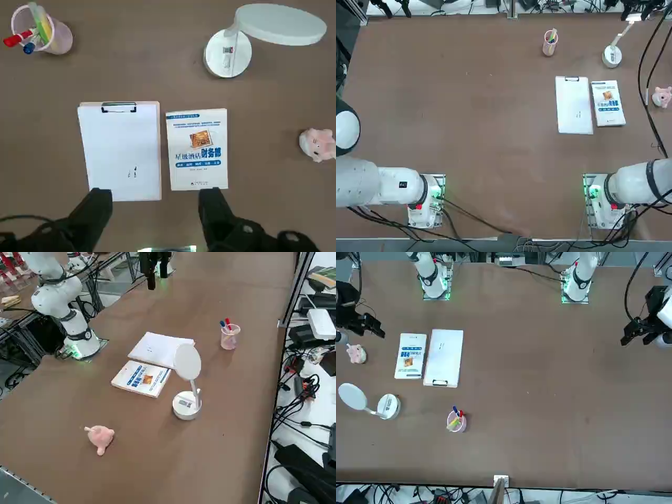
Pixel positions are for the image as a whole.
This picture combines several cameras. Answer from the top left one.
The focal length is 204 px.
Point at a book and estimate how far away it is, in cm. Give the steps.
Position in the image: (197, 149)
Endpoints: (168, 150), (227, 148)
Span in the image = √((227 − 168)² + (150 − 148)²) = 59 px
Real span ≈ 17.1 cm
Depth = focal length × real span / span in the image = 204 × 17.1 / 59 = 59.1 cm
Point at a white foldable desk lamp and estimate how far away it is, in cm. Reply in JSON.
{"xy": [228, 53], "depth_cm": 51.2}
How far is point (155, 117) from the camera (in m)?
0.57
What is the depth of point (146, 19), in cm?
51.5
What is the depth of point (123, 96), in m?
0.56
